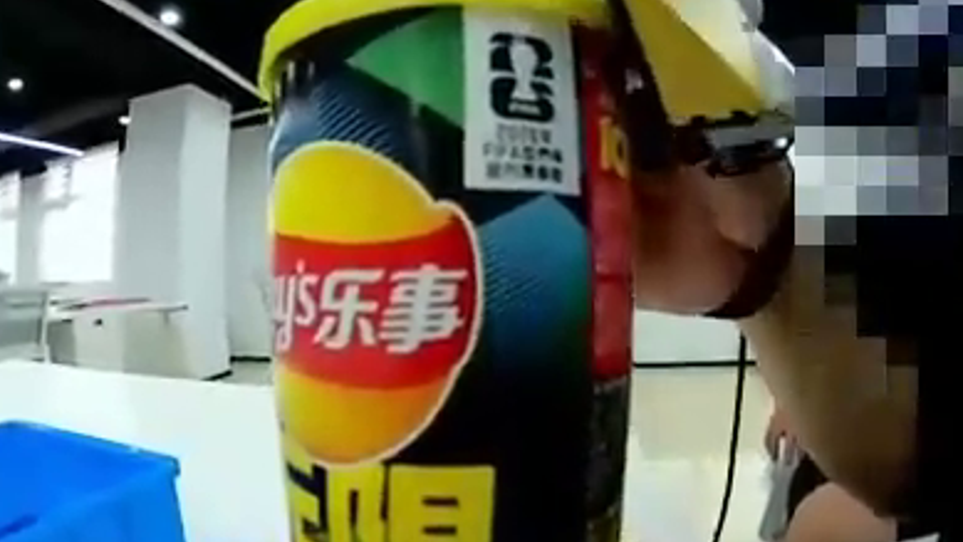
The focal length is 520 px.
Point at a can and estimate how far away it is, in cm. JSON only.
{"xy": [446, 152], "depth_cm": 6.6}
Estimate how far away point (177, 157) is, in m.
3.90
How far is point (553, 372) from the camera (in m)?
0.07
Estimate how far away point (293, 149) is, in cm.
7.2
